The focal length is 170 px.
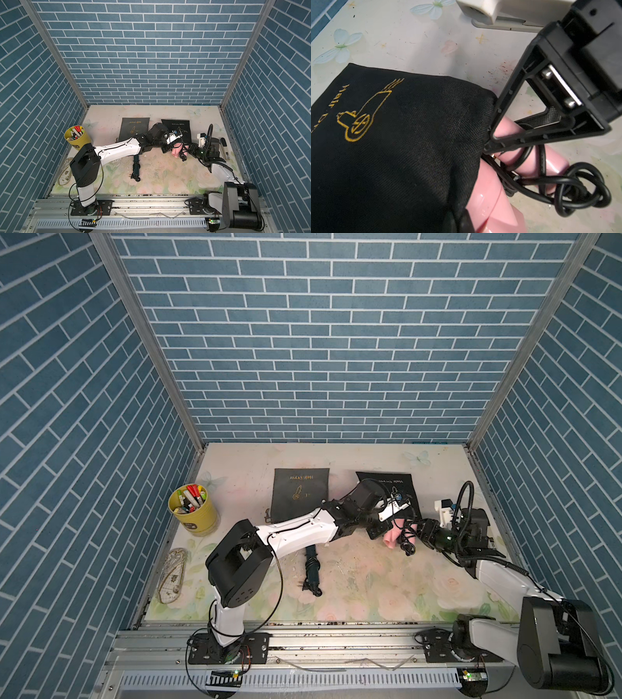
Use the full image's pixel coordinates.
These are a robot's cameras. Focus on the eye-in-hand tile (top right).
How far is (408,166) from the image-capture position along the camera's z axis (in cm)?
10.5

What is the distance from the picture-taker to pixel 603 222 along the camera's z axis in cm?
21.1

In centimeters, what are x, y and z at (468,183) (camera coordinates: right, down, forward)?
(0.1, 3.3, 9.1)

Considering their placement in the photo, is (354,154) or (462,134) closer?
(462,134)

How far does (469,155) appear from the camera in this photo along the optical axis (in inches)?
3.88

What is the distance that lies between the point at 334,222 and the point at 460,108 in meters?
0.108

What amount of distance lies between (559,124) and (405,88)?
12.4cm

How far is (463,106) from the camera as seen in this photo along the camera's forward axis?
0.377 ft

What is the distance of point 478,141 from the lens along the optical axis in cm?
10.3

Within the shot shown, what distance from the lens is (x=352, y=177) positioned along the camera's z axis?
11.7 cm

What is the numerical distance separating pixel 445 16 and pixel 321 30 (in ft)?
0.998

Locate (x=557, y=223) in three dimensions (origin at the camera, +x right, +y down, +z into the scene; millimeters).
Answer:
(110, 121, 212)

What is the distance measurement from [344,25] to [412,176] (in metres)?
0.462

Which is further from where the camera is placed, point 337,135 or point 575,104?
point 337,135

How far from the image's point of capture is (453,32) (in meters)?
0.357

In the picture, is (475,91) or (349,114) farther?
(349,114)

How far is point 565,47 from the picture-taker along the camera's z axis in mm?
94
